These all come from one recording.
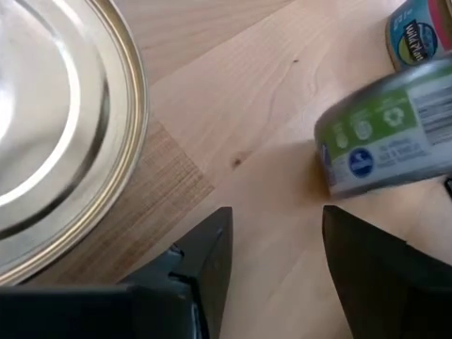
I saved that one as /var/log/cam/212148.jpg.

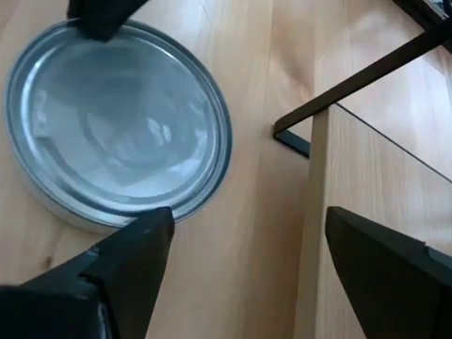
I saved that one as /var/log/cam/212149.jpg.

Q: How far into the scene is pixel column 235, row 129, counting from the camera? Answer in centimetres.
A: Roughly 17.4 centimetres.
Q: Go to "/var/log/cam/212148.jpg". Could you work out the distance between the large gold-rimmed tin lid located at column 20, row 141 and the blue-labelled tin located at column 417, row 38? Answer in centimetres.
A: Somewhere around 20.9 centimetres.
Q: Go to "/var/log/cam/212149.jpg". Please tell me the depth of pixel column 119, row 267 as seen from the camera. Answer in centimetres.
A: 6.5 centimetres.
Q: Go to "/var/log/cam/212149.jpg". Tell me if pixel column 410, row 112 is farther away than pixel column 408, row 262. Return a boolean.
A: true
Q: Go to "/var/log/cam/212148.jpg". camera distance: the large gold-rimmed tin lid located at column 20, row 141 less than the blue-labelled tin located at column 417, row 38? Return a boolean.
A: true
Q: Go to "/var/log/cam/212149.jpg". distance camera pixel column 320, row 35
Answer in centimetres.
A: The camera is 24.1 centimetres from pixel column 320, row 35.
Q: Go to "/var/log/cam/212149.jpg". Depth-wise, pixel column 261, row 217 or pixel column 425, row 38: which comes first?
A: Pixel column 425, row 38 is closest.
